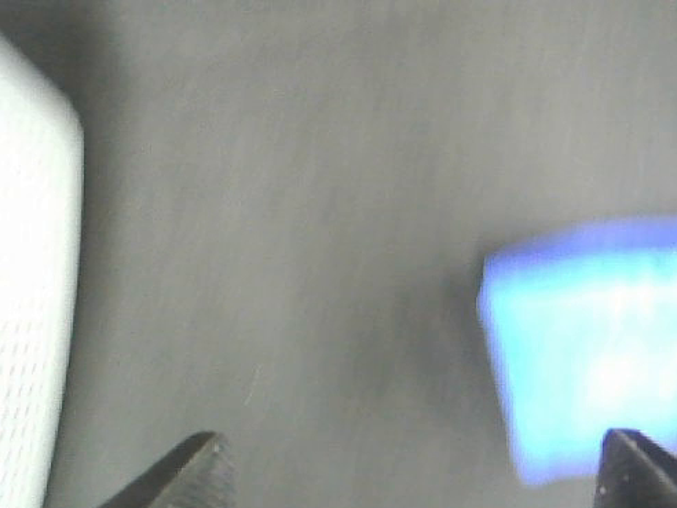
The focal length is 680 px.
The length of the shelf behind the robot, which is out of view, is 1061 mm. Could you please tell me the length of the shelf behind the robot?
The shelf behind the robot is 1061 mm long.
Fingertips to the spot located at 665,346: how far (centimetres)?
29.8 centimeters
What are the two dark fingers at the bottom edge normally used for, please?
Gripping and holding objects
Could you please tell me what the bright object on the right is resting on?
A dark grey surface
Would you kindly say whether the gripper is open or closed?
Open
